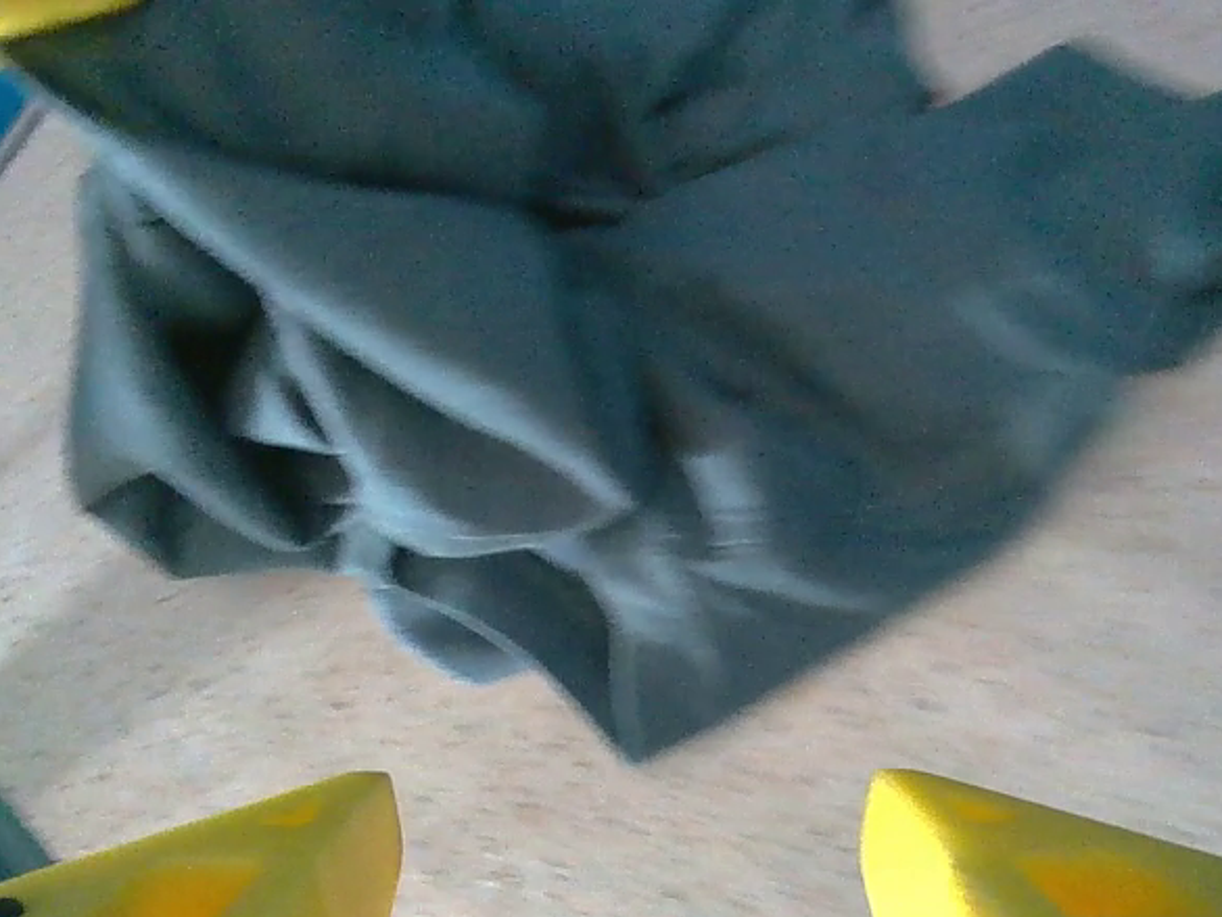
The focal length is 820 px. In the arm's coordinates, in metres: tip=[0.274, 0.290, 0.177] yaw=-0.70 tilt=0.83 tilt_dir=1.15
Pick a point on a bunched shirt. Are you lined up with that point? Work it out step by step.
Bunched shirt: pixel (573, 356)
Spot straight below the gripper: (789, 798)
Error right in the image ≈ -0.035 m
Error up in the image ≈ 0.105 m
Image right, in the arm's axes = (cos(yaw), sin(yaw)) = (cos(-0.70), sin(-0.70)) = (0.765, -0.644)
Image up, in the arm's axes = (-sin(yaw), cos(yaw)) = (0.644, 0.765)
Move = error right × image right + error up × image up = -0.035 × (0.765, -0.644) + 0.105 × (0.644, 0.765) = (0.041, 0.103) m
New position = tip + move = (0.274, 0.290) + (0.041, 0.103) = (0.315, 0.393) m
Length of the move = √(0.041² + 0.103²) = 0.111 m
Lined up (within 0.02 m)? 0.111 ≥ 0.02, so no
